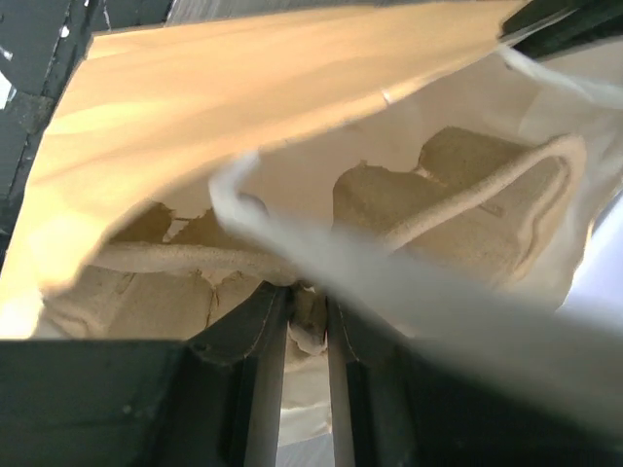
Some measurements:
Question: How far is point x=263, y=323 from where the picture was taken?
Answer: Depth: 8.9 cm.

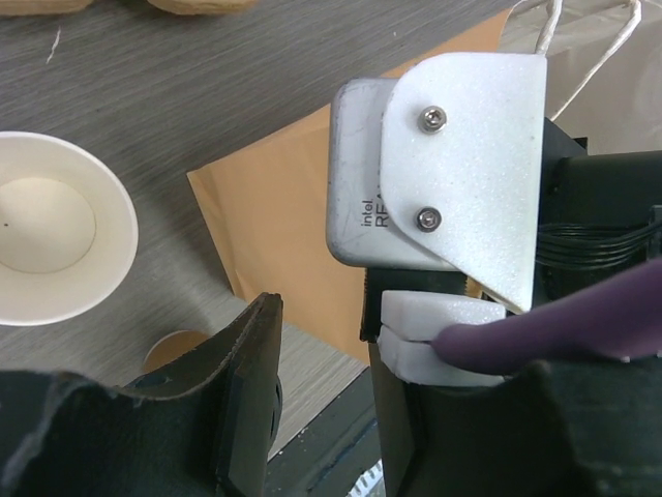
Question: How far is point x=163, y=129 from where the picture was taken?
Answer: Depth: 30.9 cm.

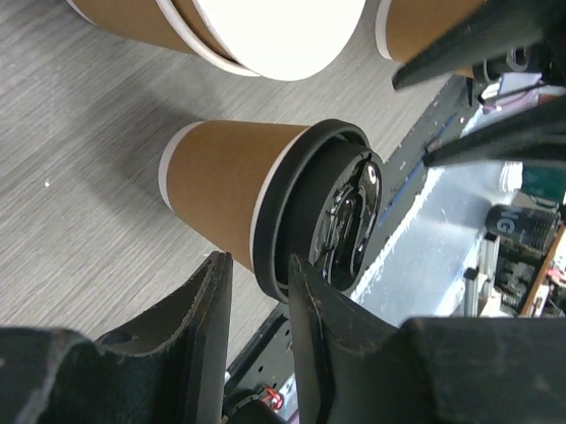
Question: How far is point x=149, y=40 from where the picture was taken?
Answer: Depth: 14.4 cm.

